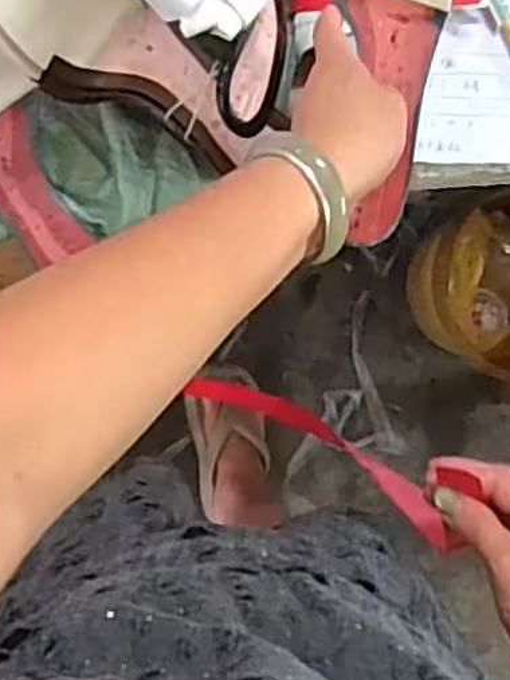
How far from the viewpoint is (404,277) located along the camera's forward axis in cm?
133.8

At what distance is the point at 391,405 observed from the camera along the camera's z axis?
4.421ft

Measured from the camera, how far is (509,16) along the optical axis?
1.834ft

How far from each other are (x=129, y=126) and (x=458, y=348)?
64.3 cm

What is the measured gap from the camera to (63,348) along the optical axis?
28.8cm

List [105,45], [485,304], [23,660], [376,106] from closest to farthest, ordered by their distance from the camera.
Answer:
[23,660] < [376,106] < [105,45] < [485,304]

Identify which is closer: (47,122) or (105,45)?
(105,45)

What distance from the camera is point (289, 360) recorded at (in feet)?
4.367

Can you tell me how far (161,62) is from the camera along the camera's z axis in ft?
1.677

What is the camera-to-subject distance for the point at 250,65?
1.614 feet

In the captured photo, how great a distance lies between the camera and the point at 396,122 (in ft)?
1.421

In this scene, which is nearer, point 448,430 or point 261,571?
point 261,571

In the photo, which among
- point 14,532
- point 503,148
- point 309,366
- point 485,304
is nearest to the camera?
point 14,532

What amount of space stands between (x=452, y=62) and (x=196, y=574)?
1.304 feet

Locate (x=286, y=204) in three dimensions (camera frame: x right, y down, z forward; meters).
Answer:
(0.015, -0.064, 0.383)

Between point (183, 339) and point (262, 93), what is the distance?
0.739ft

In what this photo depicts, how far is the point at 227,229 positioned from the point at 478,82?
0.305 metres

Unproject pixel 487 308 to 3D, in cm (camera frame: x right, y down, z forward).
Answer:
(33.4, -4.5, 114.8)

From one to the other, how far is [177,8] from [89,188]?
0.186m

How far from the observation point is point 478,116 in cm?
56.6

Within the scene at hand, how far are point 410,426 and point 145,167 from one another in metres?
0.876

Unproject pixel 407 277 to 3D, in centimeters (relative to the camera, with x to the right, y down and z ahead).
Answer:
(25.3, -10.4, 133.5)

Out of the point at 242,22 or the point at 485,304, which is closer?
the point at 242,22
